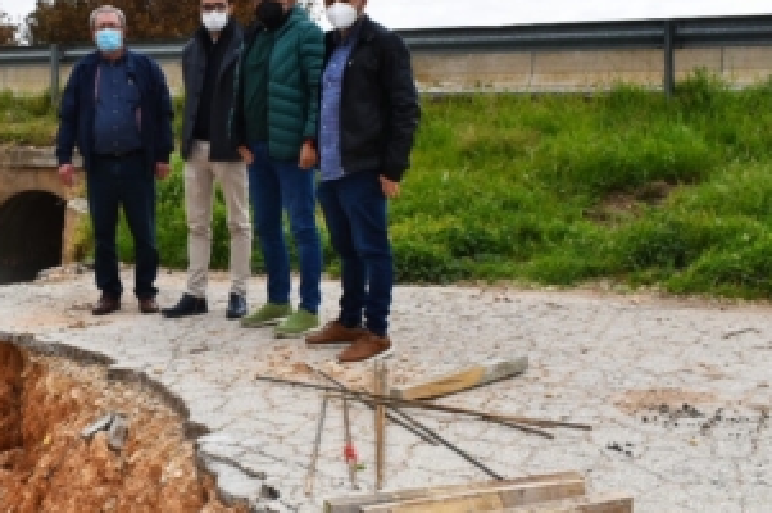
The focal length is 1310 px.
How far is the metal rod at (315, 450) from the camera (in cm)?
515.2
